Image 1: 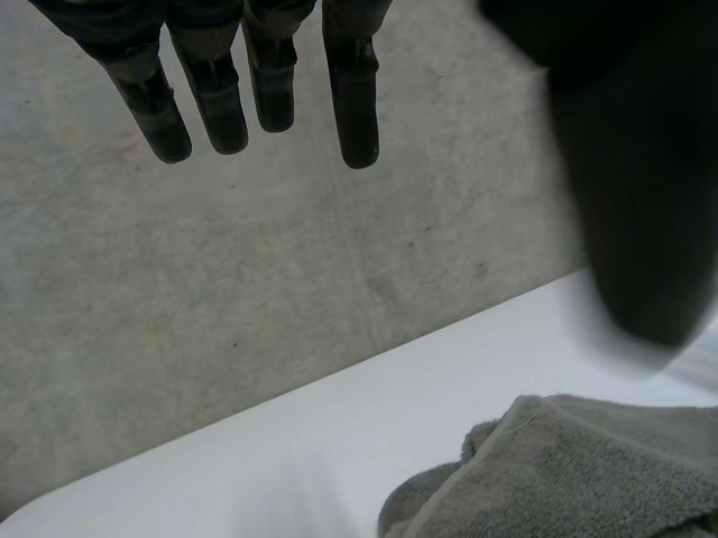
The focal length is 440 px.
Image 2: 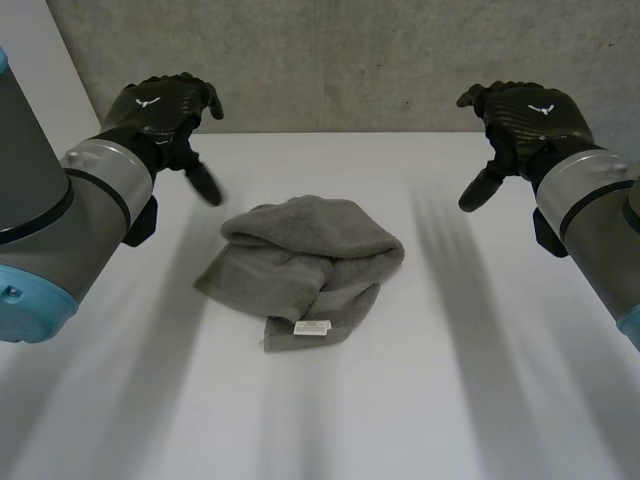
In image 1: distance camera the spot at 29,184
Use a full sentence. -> From the lens, the spot at 29,184 is about 54.4 cm away.
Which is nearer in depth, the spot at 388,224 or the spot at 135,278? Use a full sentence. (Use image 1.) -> Of the spot at 388,224 and the spot at 135,278, the one in front from the camera's view is the spot at 135,278.
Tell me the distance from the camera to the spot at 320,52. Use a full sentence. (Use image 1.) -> From where the picture was taken, the spot at 320,52 is about 62.1 cm away.
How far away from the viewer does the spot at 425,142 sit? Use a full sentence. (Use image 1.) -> The z-distance from the camera to the spot at 425,142 is 69.3 cm.
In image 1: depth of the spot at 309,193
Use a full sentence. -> The z-distance from the camera to the spot at 309,193 is 64.9 cm.
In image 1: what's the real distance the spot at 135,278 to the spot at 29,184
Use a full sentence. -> Measured in 3D, the distance from the spot at 135,278 to the spot at 29,184 is 16.7 cm.
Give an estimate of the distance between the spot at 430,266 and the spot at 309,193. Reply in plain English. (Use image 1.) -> Straight-line distance, the spot at 430,266 to the spot at 309,193: 23.1 cm.
